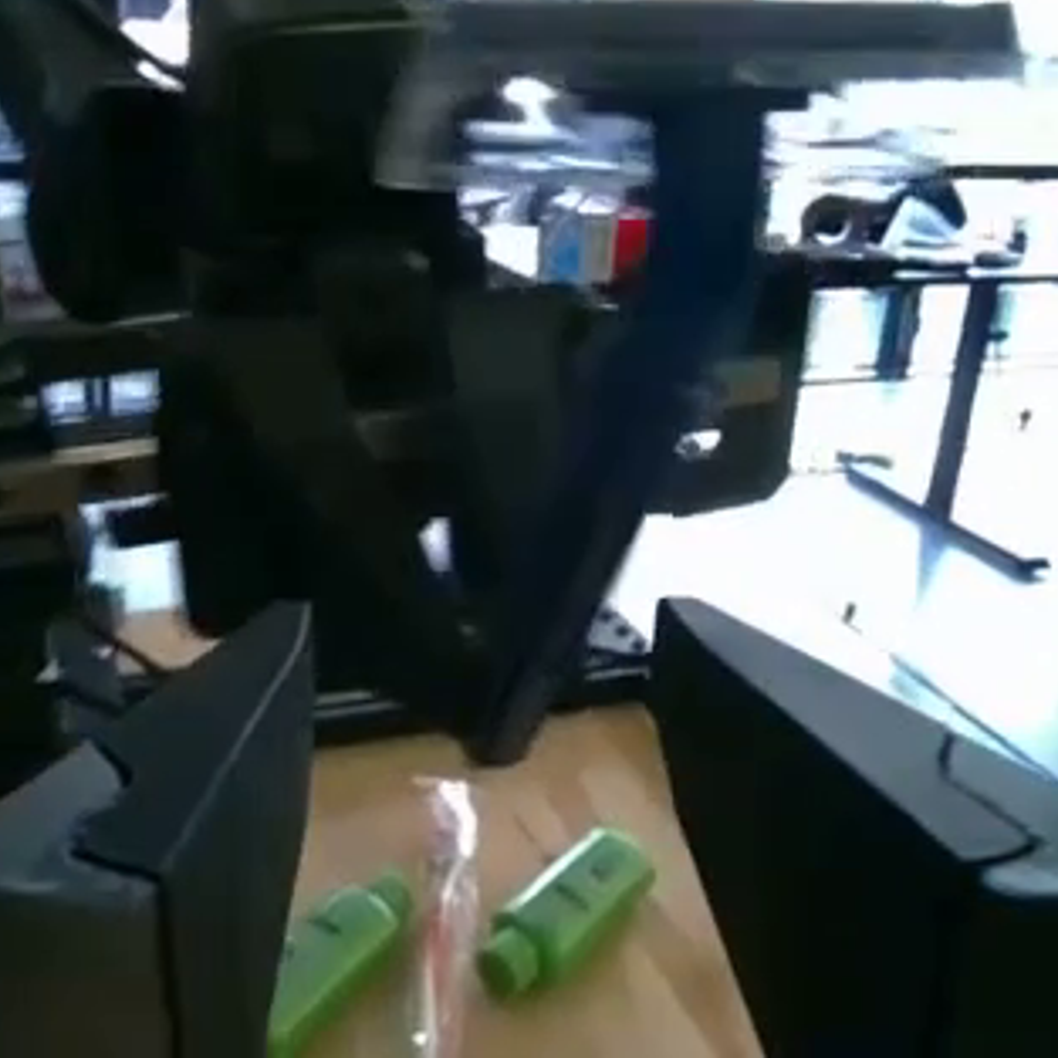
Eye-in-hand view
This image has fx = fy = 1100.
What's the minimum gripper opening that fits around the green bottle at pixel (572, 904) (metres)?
0.035 meters
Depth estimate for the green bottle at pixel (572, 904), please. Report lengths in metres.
0.467 meters
